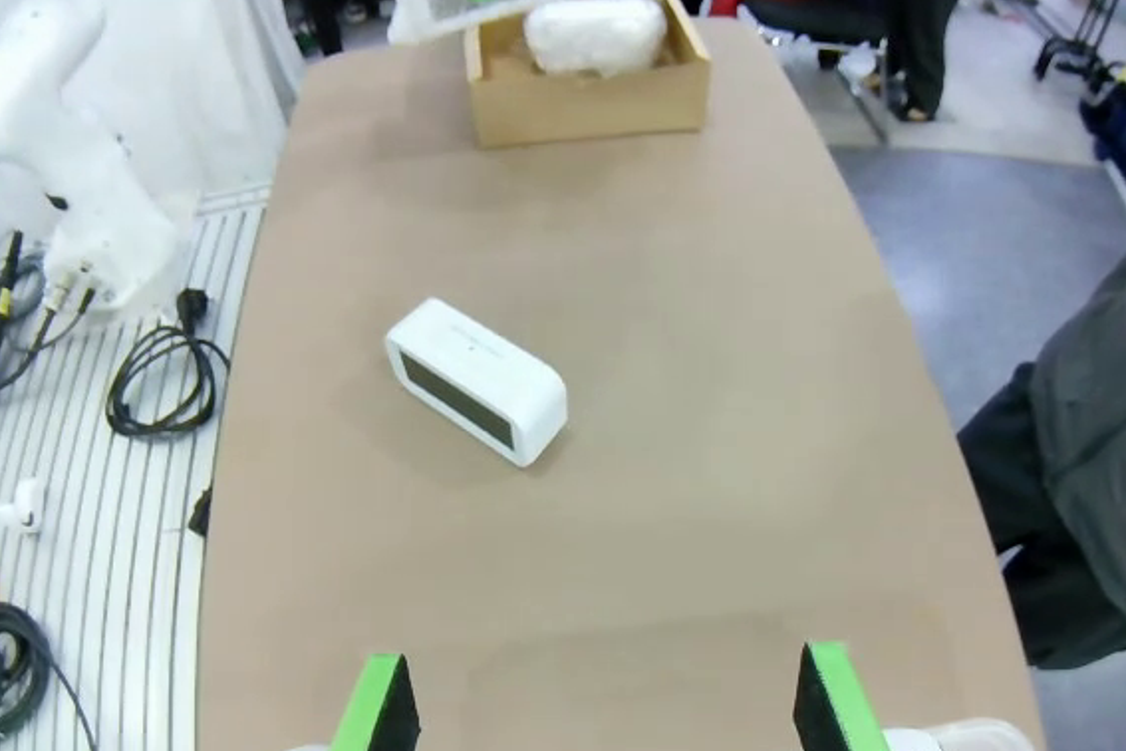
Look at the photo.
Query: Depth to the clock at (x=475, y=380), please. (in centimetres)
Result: I'd estimate 48.2 cm.
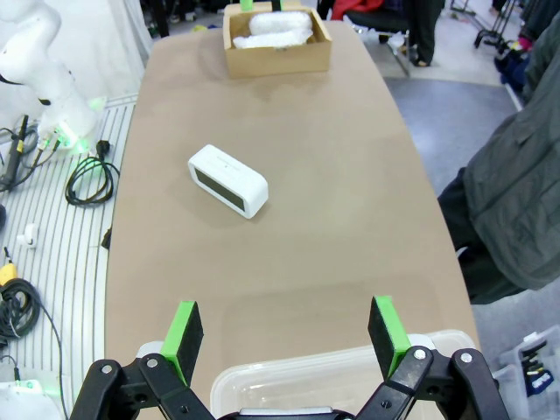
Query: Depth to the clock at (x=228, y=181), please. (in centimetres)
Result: I'd estimate 48.2 cm.
